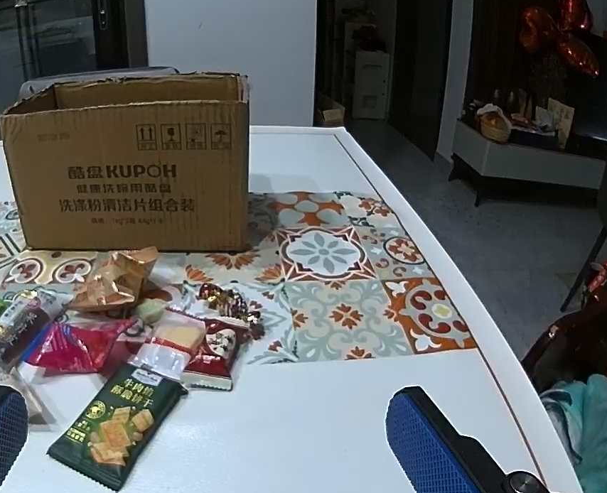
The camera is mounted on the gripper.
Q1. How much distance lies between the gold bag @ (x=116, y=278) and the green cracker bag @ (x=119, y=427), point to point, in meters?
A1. Roughly 0.127 meters.

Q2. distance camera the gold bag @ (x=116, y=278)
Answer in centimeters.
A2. Close to 31.7 centimeters.

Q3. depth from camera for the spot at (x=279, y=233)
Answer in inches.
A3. 18.3 inches from the camera.

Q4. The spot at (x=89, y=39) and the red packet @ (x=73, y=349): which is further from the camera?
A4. I think the spot at (x=89, y=39).

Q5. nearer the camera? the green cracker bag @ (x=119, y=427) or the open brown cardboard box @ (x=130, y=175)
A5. The green cracker bag sits closer.

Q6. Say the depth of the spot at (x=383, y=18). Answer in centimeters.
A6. It's about 335.4 centimeters away.

